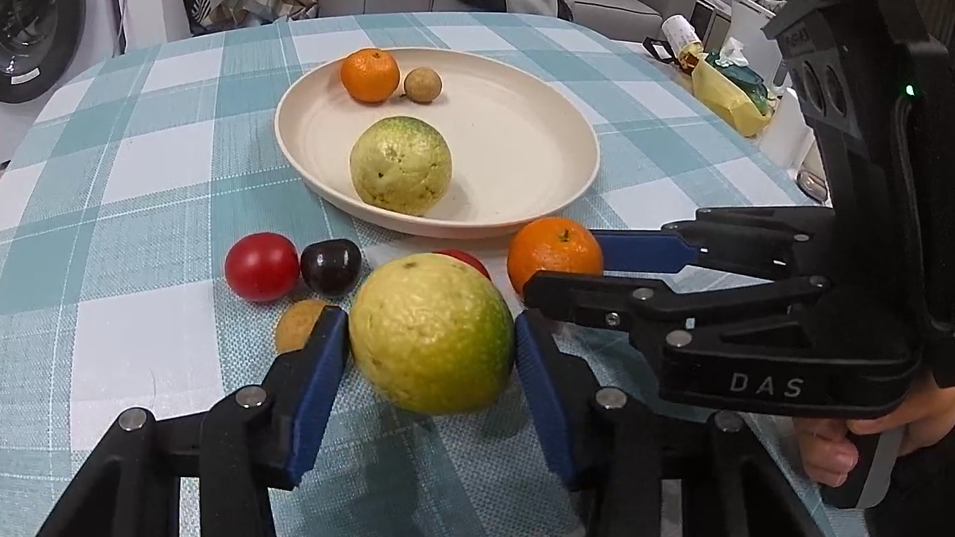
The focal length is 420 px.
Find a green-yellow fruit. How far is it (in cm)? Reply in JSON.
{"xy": [428, 323], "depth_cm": 10.2}
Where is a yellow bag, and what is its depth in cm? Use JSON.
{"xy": [713, 89], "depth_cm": 55.3}
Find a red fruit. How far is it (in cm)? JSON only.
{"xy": [260, 263], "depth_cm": 15.2}
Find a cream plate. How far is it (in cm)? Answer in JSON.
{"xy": [522, 147], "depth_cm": 26.8}
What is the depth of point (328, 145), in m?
0.243
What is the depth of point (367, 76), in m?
0.265
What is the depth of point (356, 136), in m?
0.253
